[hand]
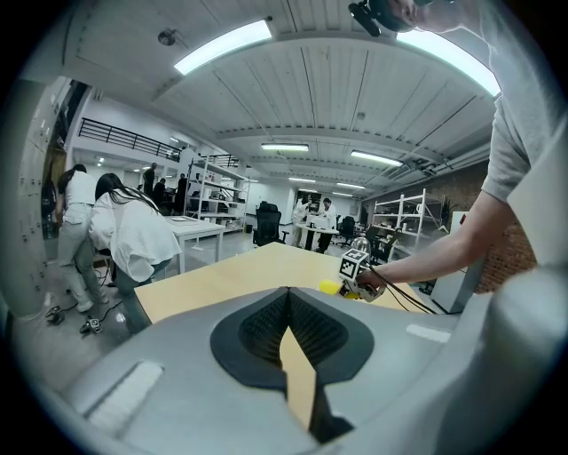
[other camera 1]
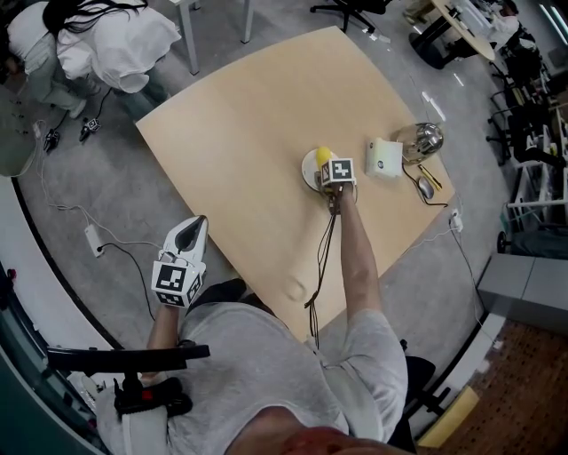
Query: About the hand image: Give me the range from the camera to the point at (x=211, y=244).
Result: 2.83 meters
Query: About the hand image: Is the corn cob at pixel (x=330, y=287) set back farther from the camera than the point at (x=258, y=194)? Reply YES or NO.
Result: NO
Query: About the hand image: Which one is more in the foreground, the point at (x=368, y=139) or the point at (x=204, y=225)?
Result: The point at (x=204, y=225)
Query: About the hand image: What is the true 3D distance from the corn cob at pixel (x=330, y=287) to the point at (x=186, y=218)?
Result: 1.68 meters
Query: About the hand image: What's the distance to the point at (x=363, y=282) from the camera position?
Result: 0.34 meters
